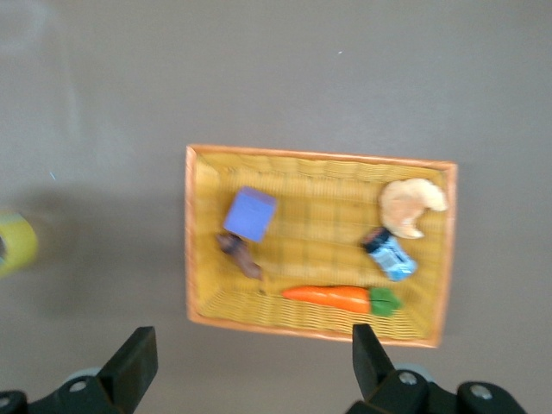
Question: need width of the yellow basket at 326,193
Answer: Maybe 28.3 centimetres.

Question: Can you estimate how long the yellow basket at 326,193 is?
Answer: around 39.7 centimetres

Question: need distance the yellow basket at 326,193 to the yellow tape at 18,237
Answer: Straight line: 54.2 centimetres.

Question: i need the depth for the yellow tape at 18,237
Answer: Approximately 58.1 centimetres.

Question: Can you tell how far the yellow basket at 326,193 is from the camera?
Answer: Approximately 54.7 centimetres.

